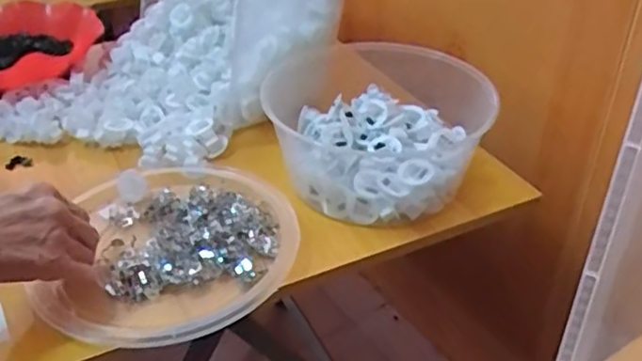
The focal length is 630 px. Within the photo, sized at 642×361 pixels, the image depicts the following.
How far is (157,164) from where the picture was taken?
0.692 meters

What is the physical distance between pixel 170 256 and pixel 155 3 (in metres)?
0.519

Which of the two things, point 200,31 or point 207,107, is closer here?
point 207,107

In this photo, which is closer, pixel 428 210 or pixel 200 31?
pixel 428 210

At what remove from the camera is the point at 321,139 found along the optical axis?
25.50 inches

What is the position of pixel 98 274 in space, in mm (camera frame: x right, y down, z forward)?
(-193, 81, 551)

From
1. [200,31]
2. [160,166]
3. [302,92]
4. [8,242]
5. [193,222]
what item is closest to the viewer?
[8,242]

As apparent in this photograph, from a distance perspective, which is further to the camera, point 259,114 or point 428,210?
point 259,114

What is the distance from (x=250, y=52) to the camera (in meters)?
0.740

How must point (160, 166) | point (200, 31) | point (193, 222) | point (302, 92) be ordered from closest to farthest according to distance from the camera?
point (193, 222) → point (160, 166) → point (302, 92) → point (200, 31)

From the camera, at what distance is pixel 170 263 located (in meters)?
0.561

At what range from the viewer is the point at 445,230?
63.3 centimetres

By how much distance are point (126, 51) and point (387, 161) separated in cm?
47.6

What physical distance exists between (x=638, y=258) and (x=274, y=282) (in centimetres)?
29.4

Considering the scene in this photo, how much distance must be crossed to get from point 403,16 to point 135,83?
1.362ft

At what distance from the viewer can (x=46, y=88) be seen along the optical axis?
811 millimetres

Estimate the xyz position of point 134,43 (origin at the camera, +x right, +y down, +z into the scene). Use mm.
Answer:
(-271, -199, 921)

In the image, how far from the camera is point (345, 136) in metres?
0.654

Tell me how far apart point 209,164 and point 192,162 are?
19 mm

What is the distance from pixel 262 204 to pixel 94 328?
20.8 cm

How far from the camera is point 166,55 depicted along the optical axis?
0.890 m

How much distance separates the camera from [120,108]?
797 millimetres

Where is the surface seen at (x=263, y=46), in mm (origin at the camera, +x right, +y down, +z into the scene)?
(-67, -156, 740)
